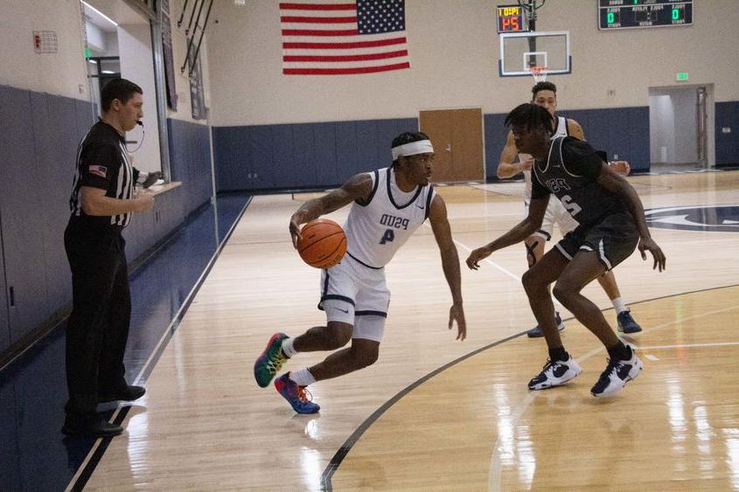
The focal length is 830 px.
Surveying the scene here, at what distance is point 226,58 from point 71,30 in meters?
16.1

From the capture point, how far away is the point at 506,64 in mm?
22094

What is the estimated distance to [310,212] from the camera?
3.93 metres

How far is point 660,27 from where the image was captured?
2491 cm

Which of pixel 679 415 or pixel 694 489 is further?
pixel 679 415

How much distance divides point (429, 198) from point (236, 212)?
1441 centimetres

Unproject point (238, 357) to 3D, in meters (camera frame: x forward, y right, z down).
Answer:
(5.68, -0.90, 0.77)

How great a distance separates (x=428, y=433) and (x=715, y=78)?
24730 millimetres

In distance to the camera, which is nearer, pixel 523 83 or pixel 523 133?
pixel 523 133

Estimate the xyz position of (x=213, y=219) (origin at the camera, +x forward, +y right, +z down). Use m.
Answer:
(16.69, -3.13, -0.53)

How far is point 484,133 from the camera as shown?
25516 mm

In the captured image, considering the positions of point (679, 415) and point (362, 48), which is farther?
point (362, 48)

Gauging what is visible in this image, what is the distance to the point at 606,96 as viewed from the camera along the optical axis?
25.5 metres

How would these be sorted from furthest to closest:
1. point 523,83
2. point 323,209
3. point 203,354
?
1. point 523,83
2. point 203,354
3. point 323,209

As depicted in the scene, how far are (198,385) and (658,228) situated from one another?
8618mm

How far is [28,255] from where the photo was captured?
640 cm

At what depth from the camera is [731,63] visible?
25.5 meters

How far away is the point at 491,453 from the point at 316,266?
120cm

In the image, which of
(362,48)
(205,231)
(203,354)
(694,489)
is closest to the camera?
(694,489)

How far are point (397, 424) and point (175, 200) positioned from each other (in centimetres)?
1090

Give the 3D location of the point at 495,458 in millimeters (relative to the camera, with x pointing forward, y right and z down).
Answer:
(3596, 545, 920)

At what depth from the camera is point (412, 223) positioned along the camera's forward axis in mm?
4211

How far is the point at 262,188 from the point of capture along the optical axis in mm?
25719
